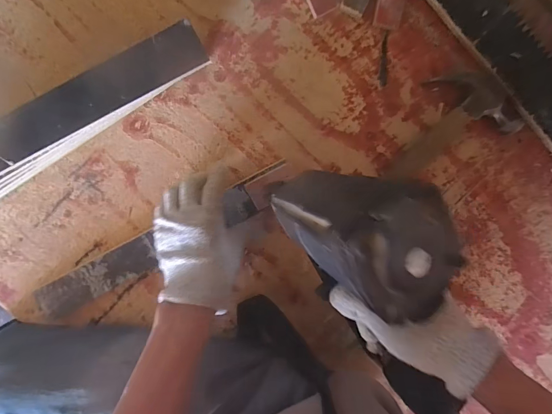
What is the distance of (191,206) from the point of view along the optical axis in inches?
14.52

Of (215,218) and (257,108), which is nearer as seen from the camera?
(215,218)

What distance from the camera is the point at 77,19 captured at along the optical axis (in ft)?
1.27

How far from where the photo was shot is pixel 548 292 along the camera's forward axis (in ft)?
1.80

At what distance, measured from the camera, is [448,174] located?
1.633 ft

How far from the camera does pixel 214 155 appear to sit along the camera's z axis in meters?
0.45

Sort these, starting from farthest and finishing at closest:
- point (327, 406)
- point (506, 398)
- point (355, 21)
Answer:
point (355, 21) > point (327, 406) > point (506, 398)

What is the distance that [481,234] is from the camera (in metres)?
0.53

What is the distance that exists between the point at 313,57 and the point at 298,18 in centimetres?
5.2

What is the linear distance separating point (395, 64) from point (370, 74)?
35 mm

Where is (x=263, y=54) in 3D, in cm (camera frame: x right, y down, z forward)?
(-1.7, -19.6, 42.5)

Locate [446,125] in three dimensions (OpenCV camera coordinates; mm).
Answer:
(233, -114, 477)

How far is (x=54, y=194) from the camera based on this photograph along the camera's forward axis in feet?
1.43

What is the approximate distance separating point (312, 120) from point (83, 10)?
1.029 ft

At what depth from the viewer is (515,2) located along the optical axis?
0.45 m

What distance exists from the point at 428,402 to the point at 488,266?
24.9 centimetres

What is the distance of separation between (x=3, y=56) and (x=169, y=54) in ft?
0.77

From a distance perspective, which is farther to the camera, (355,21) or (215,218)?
(355,21)

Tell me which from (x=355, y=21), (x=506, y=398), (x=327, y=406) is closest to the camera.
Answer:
(x=506, y=398)

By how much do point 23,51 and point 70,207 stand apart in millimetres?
199

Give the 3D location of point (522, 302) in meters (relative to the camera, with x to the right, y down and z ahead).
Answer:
(0.372, 0.143, 0.552)

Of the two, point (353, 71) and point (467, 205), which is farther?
point (467, 205)

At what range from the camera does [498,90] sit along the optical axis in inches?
17.98
